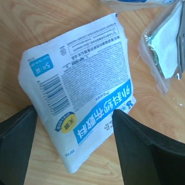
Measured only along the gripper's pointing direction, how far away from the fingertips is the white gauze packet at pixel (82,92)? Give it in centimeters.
1.4 cm.
